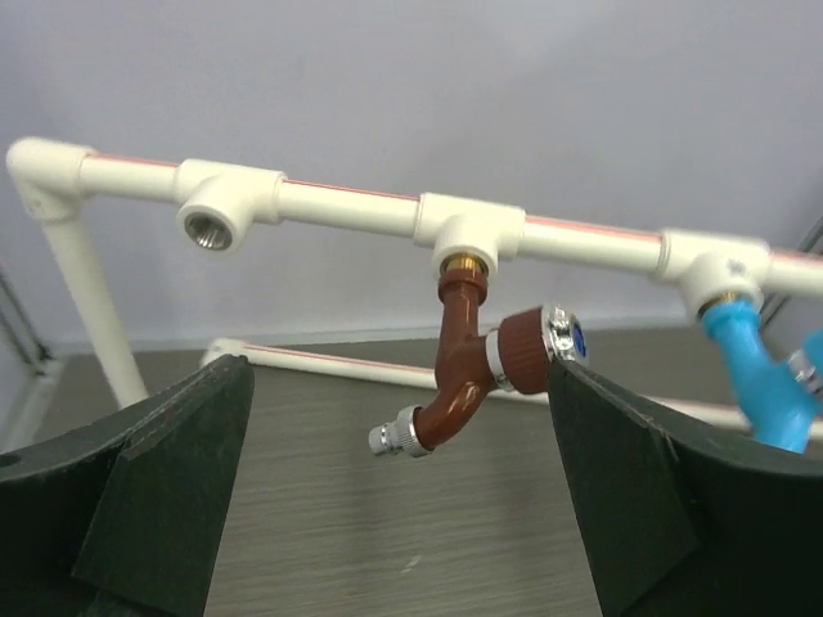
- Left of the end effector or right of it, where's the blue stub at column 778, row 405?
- My answer: right.
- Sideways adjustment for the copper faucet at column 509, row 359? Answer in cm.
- For the copper faucet at column 509, row 359: 4.5cm right.
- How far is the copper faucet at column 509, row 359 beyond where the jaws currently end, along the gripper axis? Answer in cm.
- Approx. 4.1cm.
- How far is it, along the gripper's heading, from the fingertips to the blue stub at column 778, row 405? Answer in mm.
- 30mm forward.
